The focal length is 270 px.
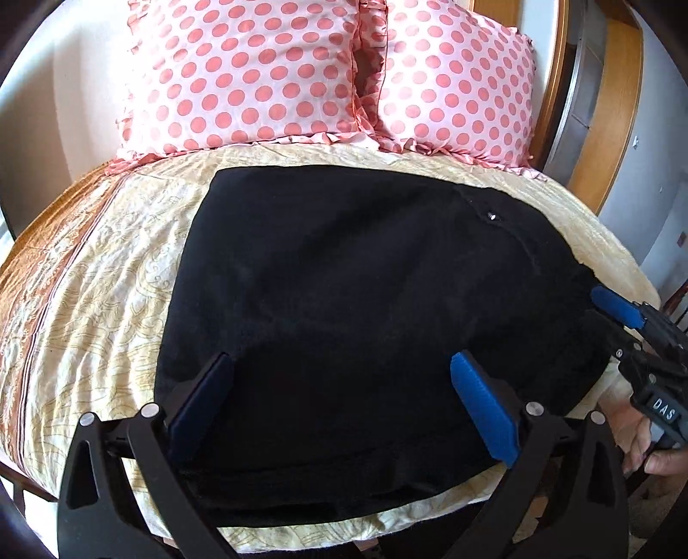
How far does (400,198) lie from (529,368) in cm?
15.1

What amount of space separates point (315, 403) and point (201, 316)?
3.01 inches

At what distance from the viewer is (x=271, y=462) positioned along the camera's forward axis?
89 mm

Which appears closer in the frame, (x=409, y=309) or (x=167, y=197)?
(x=409, y=309)

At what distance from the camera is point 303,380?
0.367 ft

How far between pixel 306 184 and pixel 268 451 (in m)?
0.178

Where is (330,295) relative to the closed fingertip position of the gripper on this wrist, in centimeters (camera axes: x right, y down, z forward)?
(-0.7, -2.7, 0.9)

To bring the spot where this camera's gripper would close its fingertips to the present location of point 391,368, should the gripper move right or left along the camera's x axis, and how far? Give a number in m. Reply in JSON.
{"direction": "right", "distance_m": 0.022}

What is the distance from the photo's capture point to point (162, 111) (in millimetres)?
297

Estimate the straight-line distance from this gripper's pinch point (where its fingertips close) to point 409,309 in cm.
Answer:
4.0

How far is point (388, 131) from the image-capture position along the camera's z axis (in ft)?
1.438

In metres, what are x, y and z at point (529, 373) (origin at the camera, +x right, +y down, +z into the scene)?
(0.103, 0.051, 0.113)

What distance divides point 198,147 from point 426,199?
39.0cm

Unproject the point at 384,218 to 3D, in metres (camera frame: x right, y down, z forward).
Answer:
(0.029, -0.044, 0.181)

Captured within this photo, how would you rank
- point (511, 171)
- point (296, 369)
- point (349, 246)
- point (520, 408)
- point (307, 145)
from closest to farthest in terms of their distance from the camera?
1. point (520, 408)
2. point (296, 369)
3. point (349, 246)
4. point (307, 145)
5. point (511, 171)

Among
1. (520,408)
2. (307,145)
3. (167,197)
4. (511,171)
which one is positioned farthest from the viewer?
(511,171)

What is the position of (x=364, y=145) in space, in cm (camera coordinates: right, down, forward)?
(3.5, -22.4, 39.7)

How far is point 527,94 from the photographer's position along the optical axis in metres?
0.373

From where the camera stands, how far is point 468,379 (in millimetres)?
92

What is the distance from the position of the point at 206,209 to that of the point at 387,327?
0.529ft

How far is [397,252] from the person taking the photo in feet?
0.523

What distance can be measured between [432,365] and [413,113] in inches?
18.21

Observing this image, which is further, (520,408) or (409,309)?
(409,309)

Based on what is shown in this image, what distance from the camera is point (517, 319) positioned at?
0.128 meters

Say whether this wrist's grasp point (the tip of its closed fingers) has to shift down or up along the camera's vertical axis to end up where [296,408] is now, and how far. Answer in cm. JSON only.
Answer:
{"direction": "down", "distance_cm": 2.0}

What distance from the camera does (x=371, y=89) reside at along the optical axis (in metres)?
0.428
